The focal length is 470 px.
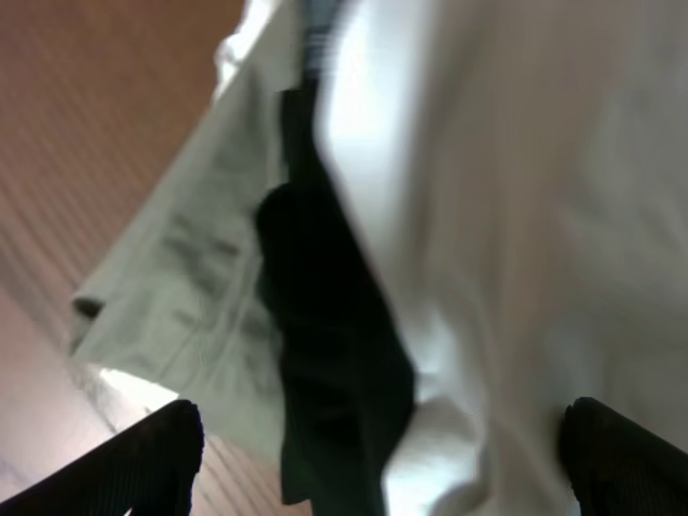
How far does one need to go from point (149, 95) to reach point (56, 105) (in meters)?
0.04

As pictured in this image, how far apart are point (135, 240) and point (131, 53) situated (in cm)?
10.2

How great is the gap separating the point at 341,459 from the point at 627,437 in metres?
0.09

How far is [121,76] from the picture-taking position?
0.22 meters

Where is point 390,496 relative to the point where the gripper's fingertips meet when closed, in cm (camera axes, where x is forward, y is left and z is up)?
(3.3, -0.5, -3.2)

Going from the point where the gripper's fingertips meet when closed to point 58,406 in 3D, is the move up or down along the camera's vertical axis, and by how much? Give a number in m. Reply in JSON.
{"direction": "down", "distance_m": 0.034}

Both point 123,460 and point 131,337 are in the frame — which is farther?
point 131,337

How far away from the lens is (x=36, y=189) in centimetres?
21.9

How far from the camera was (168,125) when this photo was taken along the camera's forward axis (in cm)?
21.9

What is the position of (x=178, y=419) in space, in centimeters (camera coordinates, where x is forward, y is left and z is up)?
(8.9, 3.0, -3.0)

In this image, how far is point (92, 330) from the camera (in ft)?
0.56

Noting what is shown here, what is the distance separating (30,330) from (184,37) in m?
0.15

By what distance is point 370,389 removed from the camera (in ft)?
0.43

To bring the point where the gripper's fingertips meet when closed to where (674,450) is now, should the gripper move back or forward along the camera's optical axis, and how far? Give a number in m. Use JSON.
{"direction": "back", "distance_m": 0.030}

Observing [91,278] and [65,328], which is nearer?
[91,278]

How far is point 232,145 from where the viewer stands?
168 millimetres

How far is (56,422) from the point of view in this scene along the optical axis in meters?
0.22

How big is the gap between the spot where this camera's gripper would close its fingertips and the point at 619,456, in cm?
4.4

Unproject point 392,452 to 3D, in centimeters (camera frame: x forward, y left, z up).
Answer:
(13.0, -1.4, -5.5)

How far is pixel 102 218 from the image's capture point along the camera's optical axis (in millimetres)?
221

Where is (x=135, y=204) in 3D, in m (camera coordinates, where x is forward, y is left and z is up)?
(0.219, 0.094, 0.024)

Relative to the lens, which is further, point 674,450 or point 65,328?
point 65,328

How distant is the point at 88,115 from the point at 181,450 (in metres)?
0.18

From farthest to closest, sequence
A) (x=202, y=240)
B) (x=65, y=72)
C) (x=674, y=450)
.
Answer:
(x=65, y=72), (x=202, y=240), (x=674, y=450)

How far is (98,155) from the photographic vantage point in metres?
0.22

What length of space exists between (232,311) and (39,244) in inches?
4.49

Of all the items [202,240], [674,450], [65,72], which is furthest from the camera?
[65,72]
